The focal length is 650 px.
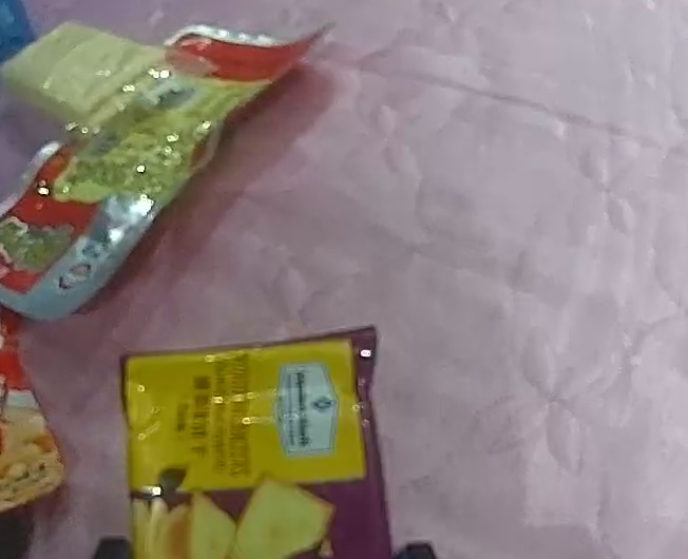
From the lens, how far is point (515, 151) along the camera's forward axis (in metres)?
0.199

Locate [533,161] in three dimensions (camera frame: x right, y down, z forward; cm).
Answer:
(6.0, -3.8, 19.5)

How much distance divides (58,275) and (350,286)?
0.086m

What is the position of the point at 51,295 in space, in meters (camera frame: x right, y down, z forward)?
(-0.085, 0.003, 0.174)

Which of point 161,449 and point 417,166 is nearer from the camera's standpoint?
point 161,449

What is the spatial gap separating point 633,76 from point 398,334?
0.142 m

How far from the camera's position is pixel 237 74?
22.1cm

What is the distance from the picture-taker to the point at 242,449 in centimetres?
11.6

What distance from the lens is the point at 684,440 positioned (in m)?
0.140

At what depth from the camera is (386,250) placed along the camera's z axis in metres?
0.181

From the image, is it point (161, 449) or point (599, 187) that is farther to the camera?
point (599, 187)

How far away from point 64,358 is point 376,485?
10.7 cm

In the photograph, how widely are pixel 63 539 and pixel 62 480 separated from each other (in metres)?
0.015

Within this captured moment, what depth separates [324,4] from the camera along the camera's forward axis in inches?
10.31

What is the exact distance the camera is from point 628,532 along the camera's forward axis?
0.130 metres

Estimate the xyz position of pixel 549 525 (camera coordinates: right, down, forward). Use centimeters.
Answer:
(4.8, 5.3, 13.3)

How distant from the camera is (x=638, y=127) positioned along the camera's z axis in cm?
20.1

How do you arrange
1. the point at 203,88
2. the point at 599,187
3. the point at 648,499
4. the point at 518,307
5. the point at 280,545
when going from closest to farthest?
the point at 280,545 < the point at 648,499 < the point at 518,307 < the point at 599,187 < the point at 203,88

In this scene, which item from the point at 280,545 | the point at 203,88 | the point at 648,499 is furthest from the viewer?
the point at 203,88

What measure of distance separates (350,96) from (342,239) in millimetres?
65

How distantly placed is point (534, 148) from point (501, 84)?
3.4cm

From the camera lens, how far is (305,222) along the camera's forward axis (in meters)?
0.191

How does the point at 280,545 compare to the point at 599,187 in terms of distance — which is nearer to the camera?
the point at 280,545
